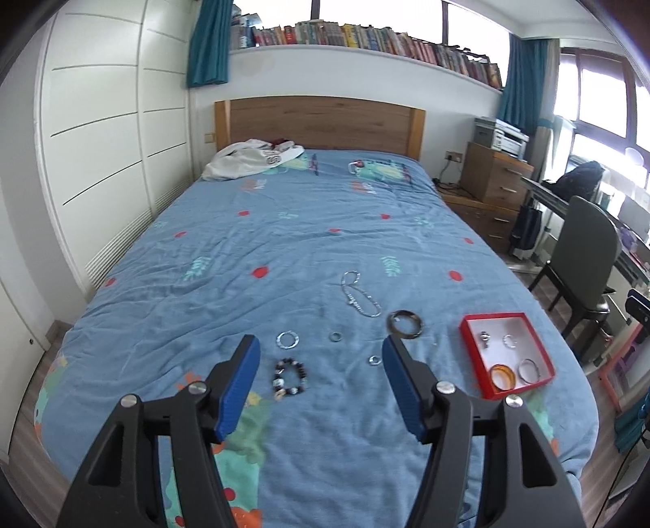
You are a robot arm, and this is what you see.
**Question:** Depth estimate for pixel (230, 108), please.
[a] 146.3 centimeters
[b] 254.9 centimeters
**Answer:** [a]

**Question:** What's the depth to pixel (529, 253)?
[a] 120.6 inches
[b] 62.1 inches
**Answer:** [b]

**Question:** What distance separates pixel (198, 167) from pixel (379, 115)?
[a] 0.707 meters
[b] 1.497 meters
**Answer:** [b]

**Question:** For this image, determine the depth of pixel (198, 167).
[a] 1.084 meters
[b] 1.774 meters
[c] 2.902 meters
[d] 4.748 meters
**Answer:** [b]

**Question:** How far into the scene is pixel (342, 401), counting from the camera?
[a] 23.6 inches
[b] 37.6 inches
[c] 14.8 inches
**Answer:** [c]

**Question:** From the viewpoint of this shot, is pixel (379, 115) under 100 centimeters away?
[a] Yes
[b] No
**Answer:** [b]

